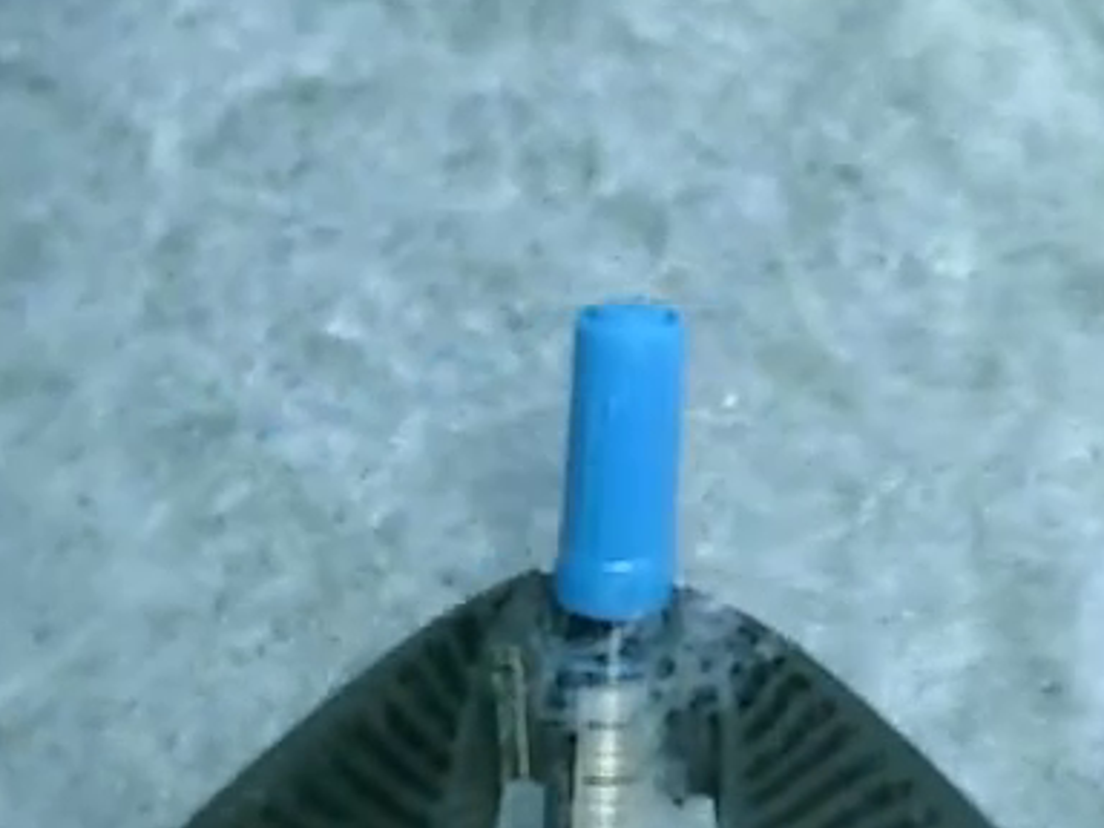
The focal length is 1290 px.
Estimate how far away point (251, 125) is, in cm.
13.7
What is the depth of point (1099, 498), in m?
0.147
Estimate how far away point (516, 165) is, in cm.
13.9
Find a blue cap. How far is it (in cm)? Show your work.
Location: (625, 444)
Endpoints: (615, 622), (630, 306)
Apparent size = √((630 − 615)² + (622 − 306)²) = 316 px
Physical size ≈ 2.8 cm
Distance = focal length × physical size ÷ apparent size = 1290 × 2.8 ÷ 316 = 11.4 cm
